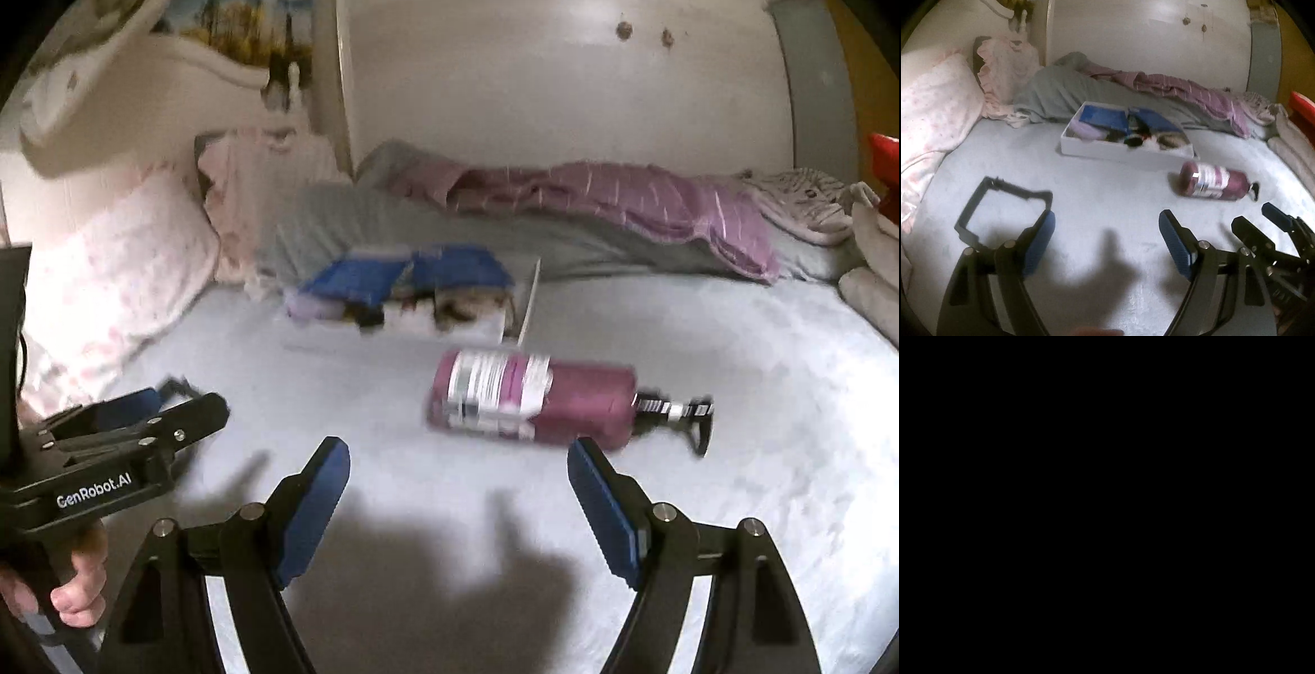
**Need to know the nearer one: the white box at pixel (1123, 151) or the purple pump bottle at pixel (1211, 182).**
the purple pump bottle

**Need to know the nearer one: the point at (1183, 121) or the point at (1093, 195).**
the point at (1093, 195)

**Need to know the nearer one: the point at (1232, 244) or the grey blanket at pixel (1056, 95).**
the point at (1232, 244)

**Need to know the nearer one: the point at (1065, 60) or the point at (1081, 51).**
the point at (1065, 60)

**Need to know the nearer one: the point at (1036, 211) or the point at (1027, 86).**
the point at (1036, 211)

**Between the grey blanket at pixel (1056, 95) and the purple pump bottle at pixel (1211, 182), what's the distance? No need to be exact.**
about 42 cm

